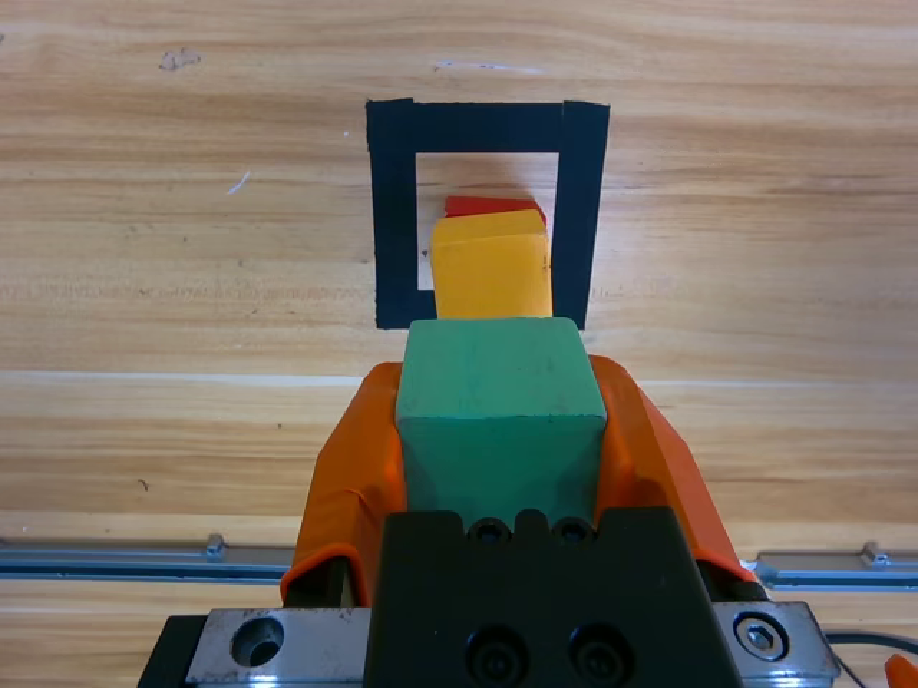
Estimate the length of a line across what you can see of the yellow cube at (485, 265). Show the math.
Physical size ≈ 3.8 cm
Edge pixels: (432, 268), (549, 262)
Size in pixels = √((549 - 432)² + (268 - 262)²) = 117 px
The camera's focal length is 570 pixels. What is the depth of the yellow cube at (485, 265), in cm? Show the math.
Depth = focal length · physical size / size in pixels = 570 · 3.8 / 117 = 18.5 cm
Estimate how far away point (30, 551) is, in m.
0.33
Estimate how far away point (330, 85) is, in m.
0.23
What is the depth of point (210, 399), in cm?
29.5
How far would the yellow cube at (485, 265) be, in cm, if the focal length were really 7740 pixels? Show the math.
Depth = focal length · physical size / size in pixels = 7740 · 3.8 / 117 = 251.4 cm
